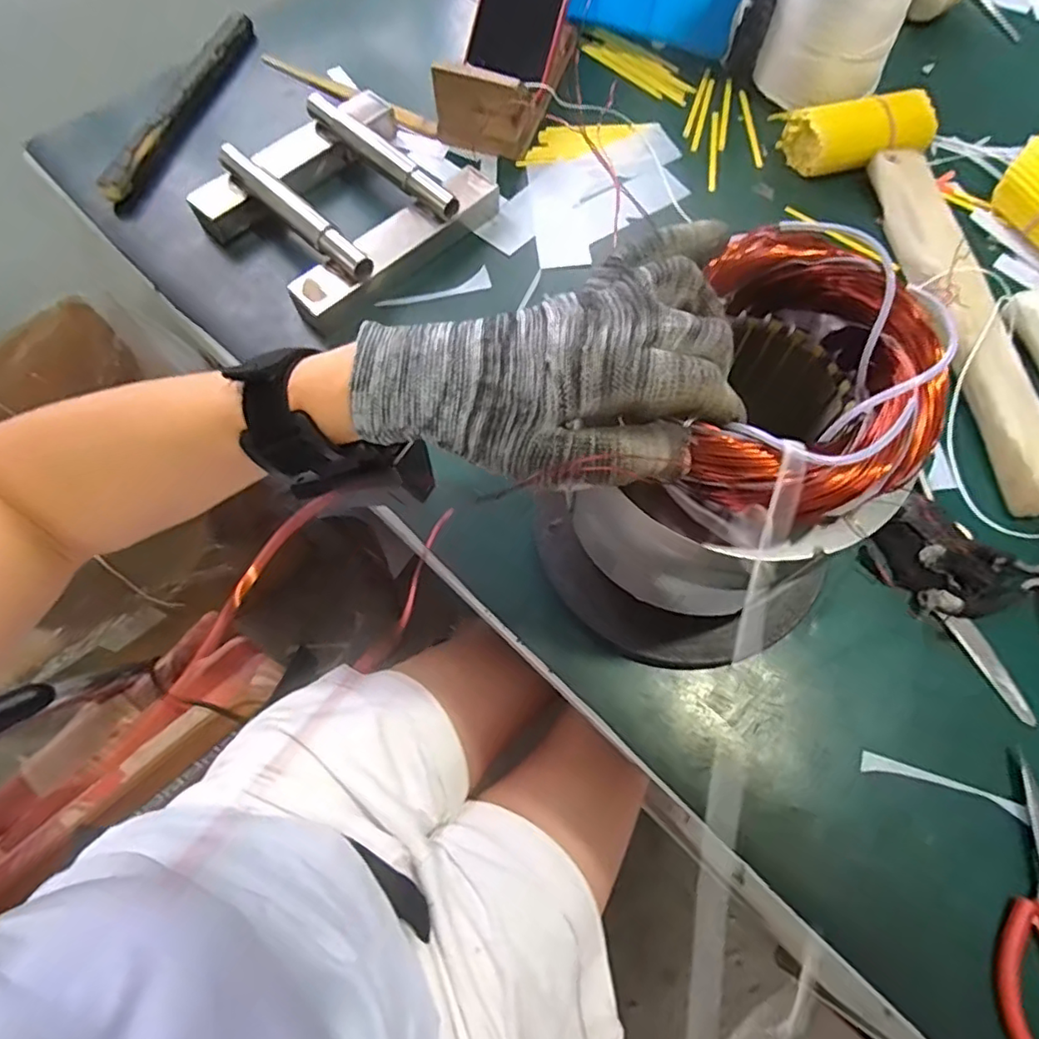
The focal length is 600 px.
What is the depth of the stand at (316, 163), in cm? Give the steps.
Endpoints: (302, 319), (480, 173)
Actual span ≈ 19.4 cm
Apparent span = √((480 - 302)² + (319 - 173)²) = 230 px
Depth = focal length × actual span / apparent span = 600 × 19.4 / 230 = 50.6 cm
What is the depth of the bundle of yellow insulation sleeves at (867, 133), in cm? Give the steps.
Endpoints: (778, 148), (937, 116)
Actual span ≈ 14.4 cm
Apparent span = √((937 - 778)² + (148 - 116)²) = 162 px
Depth = focal length × actual span / apparent span = 600 × 14.4 / 162 = 53.3 cm
